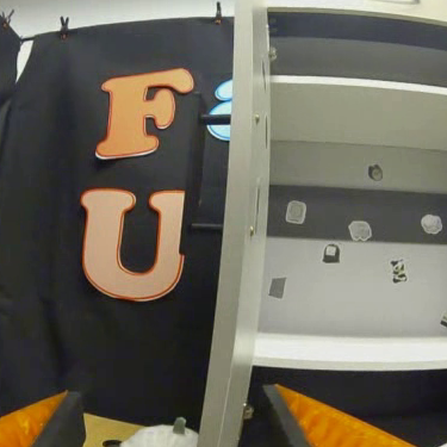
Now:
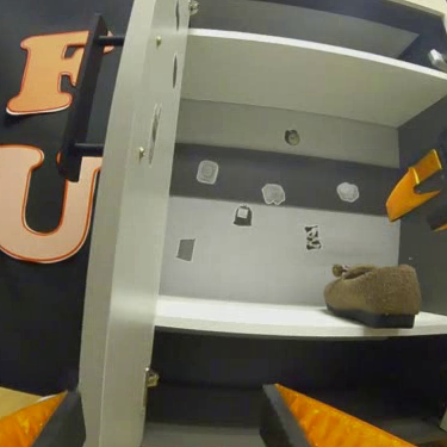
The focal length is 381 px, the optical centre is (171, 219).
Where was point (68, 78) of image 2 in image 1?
[152, 120]
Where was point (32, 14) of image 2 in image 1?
[108, 55]
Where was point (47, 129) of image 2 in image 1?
[137, 172]
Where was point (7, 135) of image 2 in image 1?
[99, 179]
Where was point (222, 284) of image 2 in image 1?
[314, 320]
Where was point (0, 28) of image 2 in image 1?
[78, 70]
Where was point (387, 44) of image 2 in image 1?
out of view
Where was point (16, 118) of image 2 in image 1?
[105, 162]
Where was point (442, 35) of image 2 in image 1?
out of view
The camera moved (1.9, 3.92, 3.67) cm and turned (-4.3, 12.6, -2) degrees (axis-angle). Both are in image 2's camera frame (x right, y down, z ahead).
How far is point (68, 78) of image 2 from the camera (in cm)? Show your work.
In image 1: (152, 120)
Lens distortion: too large to triangulate
Depth: about 102.4 cm
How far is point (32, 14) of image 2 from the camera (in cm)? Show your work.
In image 1: (108, 55)
Lens distortion: too large to triangulate
Depth: about 107.4 cm
